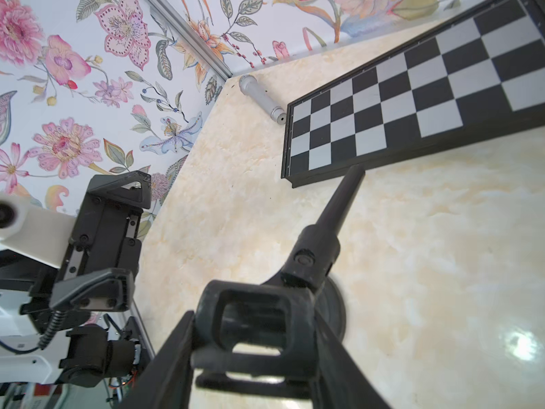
Q: need distance pixel 165,86 to pixel 269,153
I need it in centimetres.
A: 46.0cm
Q: I want the depth gap: how far behind pixel 269,153 is pixel 165,59? I need it in centimetres.
A: 17.9cm
Q: What distance is pixel 200,233 from the camera at? I need it in centimetres.
A: 54.4cm
Q: From the camera's point of view, is pixel 157,185 more than 200cm away? (yes/no)
A: no
Q: If I drew a straight line from pixel 165,59 to pixel 157,185, how long would it be? I need it in centimetres.
A: 37.1cm
Q: Distance between pixel 433,45 and pixel 86,92 please
I need it in centimetres.
A: 75.8cm
